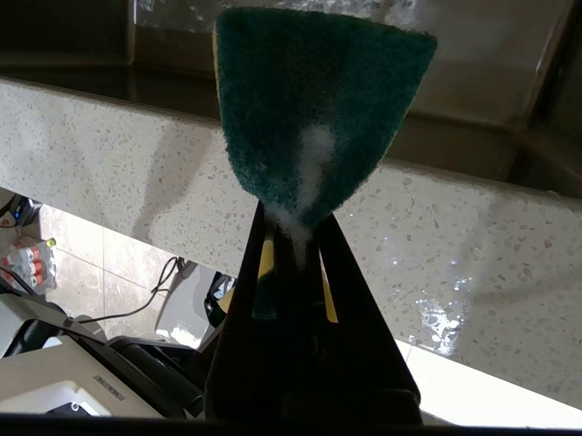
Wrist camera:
| measured depth of the surface at 113,62 (centimetres) | 47.5 |
| the surface at 114,123 camera range (centimetres) | 27.4 |
| depth at the surface at 491,114 (centimetres) | 37.5 |
| the surface at 79,343 depth (from camera) (centimetres) | 42.7 |
